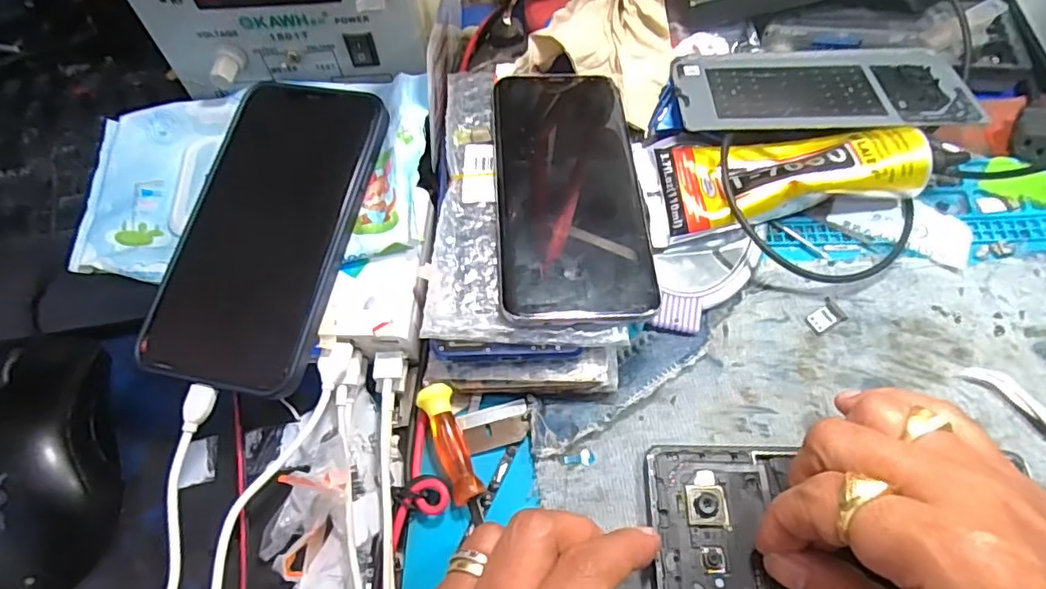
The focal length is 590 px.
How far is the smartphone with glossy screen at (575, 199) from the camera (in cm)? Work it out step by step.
Opposite edges: (569, 74), (581, 323)
Physical size ≈ 12.8 cm
Apparent size = √((581 - 569)² + (323 - 74)²) = 249 px
Distance from the camera = focal length × physical size / apparent size = 590 × 12.8 / 249 = 30.3 cm
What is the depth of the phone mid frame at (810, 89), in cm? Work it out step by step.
Opposite edges: (675, 95), (966, 85)
Physical size ≈ 16.6 cm
Apparent size = √((966 - 675)² + (95 - 85)²) = 291 px
Distance from the camera = focal length × physical size / apparent size = 590 × 16.6 / 291 = 33.7 cm
